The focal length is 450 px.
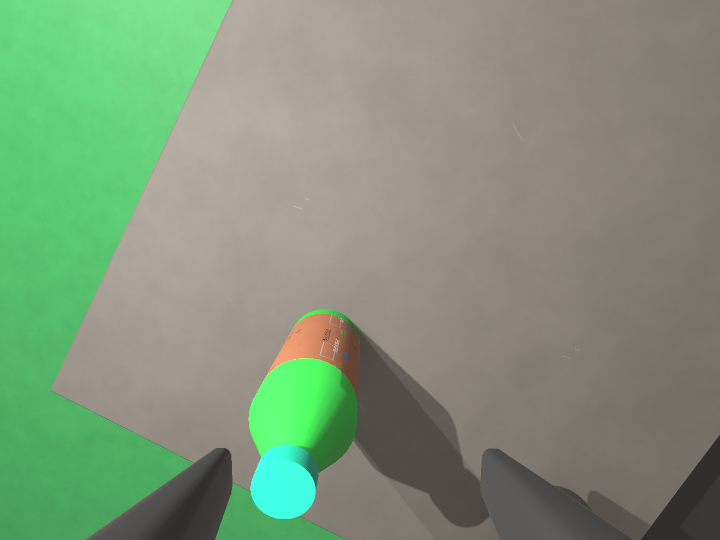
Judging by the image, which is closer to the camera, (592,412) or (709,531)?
(592,412)

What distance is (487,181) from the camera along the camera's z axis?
387mm

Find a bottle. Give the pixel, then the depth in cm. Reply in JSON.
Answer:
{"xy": [305, 412], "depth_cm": 24.1}

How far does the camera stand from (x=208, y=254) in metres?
0.40

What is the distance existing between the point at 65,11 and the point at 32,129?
278 millimetres

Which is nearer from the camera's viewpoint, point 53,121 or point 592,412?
point 592,412

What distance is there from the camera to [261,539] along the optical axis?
123.4cm

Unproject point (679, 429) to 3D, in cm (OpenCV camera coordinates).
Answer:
(29.7, 14.8, 42.1)

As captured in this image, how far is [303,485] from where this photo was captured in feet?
0.68

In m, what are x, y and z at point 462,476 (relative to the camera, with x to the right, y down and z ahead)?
(0.098, 0.197, 0.432)

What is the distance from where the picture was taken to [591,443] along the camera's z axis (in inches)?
16.71

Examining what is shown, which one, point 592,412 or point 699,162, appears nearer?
point 699,162

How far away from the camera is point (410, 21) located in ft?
1.20

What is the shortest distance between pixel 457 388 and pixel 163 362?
273 millimetres

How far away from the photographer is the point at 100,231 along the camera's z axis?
110.3 cm

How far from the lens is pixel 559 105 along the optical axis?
0.38m

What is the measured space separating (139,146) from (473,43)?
0.94 meters

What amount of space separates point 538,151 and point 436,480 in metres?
0.32
